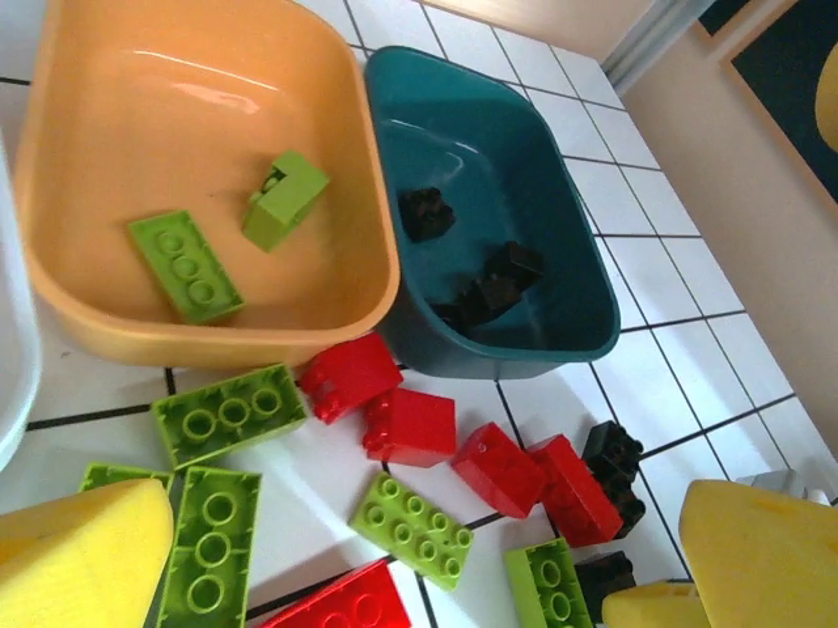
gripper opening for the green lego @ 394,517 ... 3 cm
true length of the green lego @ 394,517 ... 6 cm
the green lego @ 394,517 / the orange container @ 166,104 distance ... 28 cm
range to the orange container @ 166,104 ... 32 cm
